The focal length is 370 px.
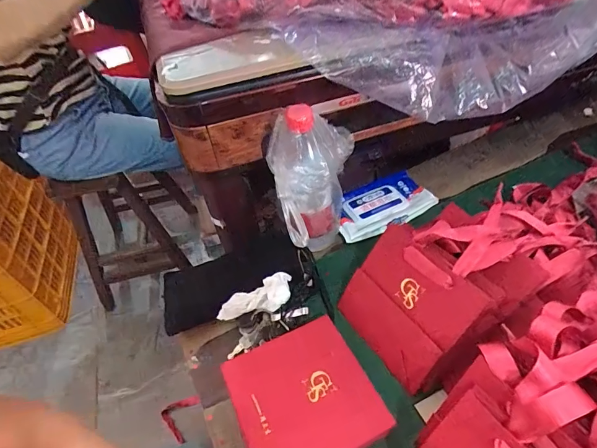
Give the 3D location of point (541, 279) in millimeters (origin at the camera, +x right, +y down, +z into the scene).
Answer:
(249, 57, 384)

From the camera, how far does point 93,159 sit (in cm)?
80.3

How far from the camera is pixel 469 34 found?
0.454 metres

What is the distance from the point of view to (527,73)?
1.360 feet

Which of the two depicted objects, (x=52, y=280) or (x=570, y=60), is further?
(x=52, y=280)

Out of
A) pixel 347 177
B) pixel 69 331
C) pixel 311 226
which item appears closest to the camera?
pixel 311 226

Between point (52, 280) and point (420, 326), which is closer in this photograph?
point (420, 326)

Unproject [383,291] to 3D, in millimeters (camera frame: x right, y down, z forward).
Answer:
(101, 80, 443)

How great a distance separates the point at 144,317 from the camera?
42.33 inches

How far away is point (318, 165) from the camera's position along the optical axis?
439 millimetres

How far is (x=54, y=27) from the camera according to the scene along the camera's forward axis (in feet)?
2.714

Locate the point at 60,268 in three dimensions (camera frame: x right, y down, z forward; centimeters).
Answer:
(-71.8, 13.5, 112.9)

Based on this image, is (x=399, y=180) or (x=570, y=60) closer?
(x=570, y=60)

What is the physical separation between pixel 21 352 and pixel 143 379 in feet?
1.227

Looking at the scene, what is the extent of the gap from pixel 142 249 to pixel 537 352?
96.6 cm

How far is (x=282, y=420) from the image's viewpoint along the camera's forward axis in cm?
38.2

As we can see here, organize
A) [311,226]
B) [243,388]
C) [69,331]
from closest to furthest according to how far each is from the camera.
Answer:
[243,388]
[311,226]
[69,331]

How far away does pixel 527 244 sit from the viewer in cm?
40.4

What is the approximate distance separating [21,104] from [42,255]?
529mm

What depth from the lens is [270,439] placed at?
370mm

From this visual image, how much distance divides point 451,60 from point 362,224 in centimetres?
24.5

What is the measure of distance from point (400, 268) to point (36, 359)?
1067 millimetres

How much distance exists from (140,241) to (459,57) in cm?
88.9
